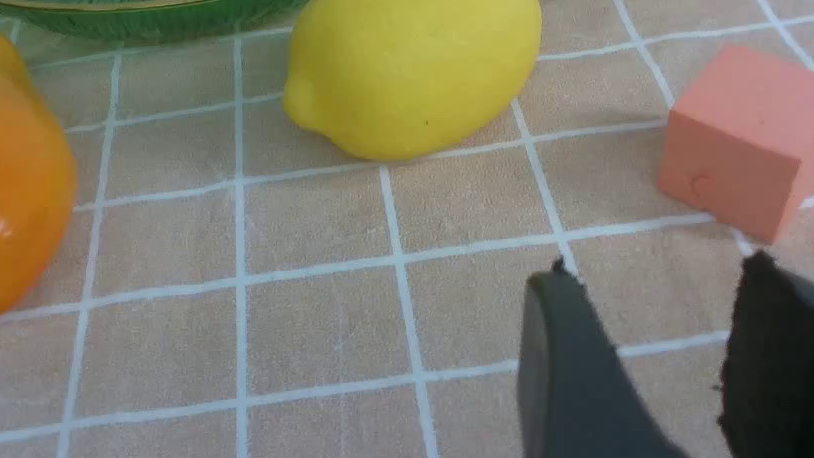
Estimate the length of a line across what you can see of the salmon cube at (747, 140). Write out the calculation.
True size: about 4.8 cm
Edge pixels: (712, 214), (787, 61)
Apparent size = sqrt((787 - 712)^2 + (214 - 61)^2) = 170 px
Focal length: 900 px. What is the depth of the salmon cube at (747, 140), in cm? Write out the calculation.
Distance from the camera = focal length * true size / apparent size = 900 * 4.8 / 170 = 25.4 cm
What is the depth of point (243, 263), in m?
0.279
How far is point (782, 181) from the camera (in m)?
0.242
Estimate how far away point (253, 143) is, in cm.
31.5
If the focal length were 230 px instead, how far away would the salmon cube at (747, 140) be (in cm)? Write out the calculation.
Distance from the camera = focal length * true size / apparent size = 230 * 4.8 / 170 = 6.5 cm
